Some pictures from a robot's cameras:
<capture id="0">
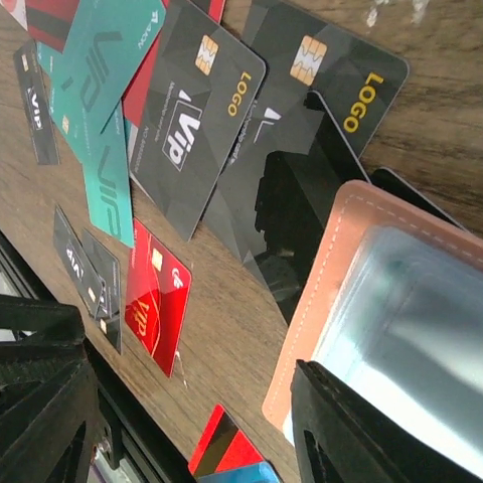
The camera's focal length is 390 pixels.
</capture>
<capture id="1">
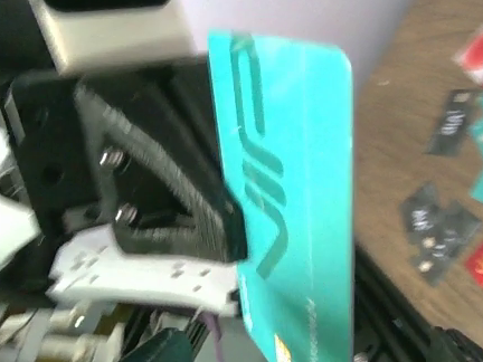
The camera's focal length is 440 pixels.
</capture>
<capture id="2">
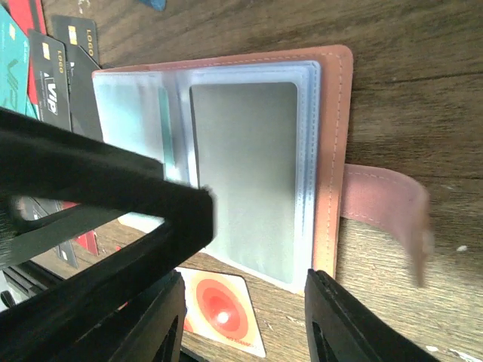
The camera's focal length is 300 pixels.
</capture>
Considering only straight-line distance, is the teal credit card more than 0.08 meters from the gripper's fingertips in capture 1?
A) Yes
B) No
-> B
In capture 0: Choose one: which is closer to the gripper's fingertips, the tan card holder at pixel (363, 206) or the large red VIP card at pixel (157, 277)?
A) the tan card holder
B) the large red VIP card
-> A
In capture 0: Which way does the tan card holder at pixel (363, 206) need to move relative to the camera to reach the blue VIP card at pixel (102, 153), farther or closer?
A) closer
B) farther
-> B
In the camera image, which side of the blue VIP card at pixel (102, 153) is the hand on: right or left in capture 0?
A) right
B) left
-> A
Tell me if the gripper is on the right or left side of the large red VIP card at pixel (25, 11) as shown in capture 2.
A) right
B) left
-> A
